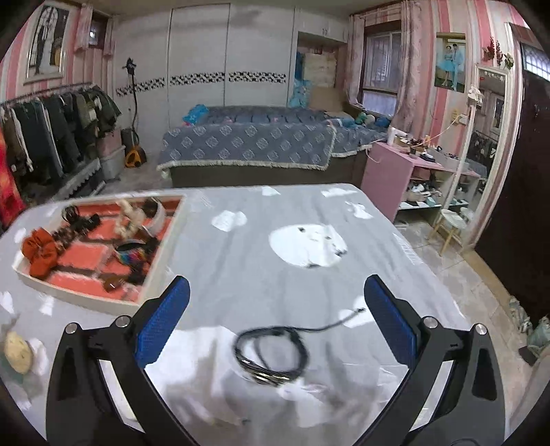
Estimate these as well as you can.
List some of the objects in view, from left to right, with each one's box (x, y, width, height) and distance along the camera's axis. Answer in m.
bed: [0, 184, 471, 262]; 0.289 m
shallow white tray: [13, 192, 176, 124]; 0.205 m
yellow vacuum cleaner: [121, 57, 26, 111]; 2.545 m
bed: [157, 107, 229, 80]; 1.440 m
coiled black cable: [233, 308, 132, 79]; 0.150 m
pink desk: [361, 143, 93, 79]; 1.506 m
white stool: [427, 209, 40, 47]; 1.377 m

